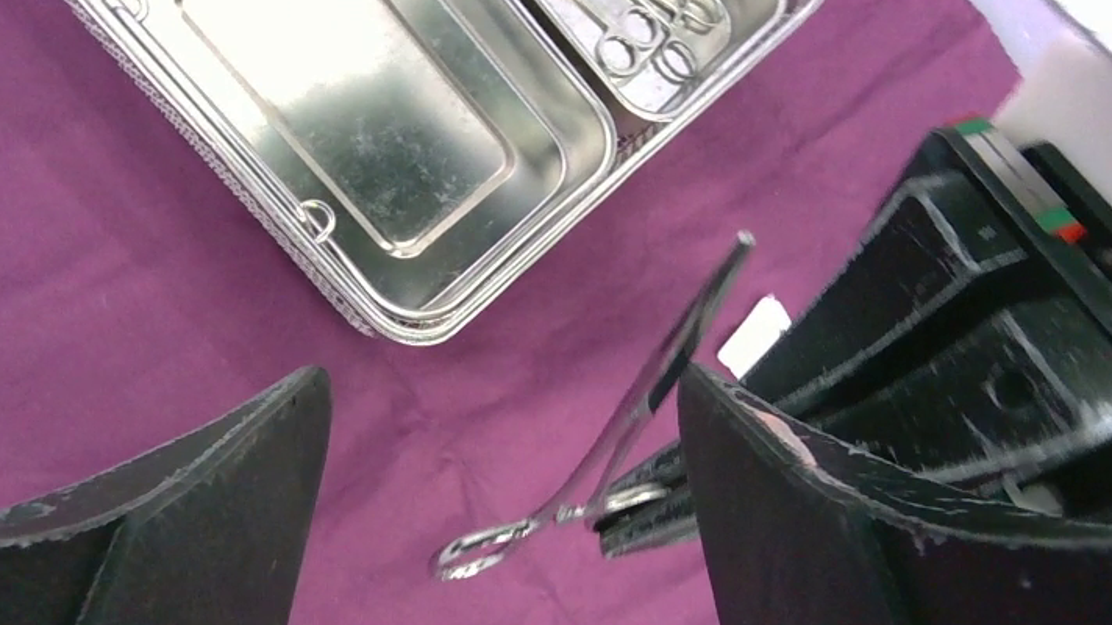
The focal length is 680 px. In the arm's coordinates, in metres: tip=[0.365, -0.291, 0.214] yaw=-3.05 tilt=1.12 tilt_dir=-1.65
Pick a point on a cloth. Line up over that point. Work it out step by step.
Cloth: pixel (74, 302)
Spot straight below the gripper: (373, 416)
Error right in the image ~ -0.132 m
Error up in the image ~ 0.048 m
Image right, in the arm's axes = (cos(yaw), sin(yaw)) = (cos(-3.05), sin(-3.05)) = (-0.996, -0.091)
Image up, in the arm's axes = (-sin(yaw), cos(yaw)) = (0.091, -0.996)
Move = error right * image right + error up * image up = -0.132 * (-0.996, -0.091) + 0.048 * (0.091, -0.996) = (0.136, -0.036) m
Goal = tip + move = (0.365, -0.291) + (0.136, -0.036) = (0.501, -0.327) m
Length of the move = sqrt(0.136**2 + (-0.036)**2) = 0.141 m
Lined up before the move (within 0.02 m)? 0.141 >= 0.02, so no
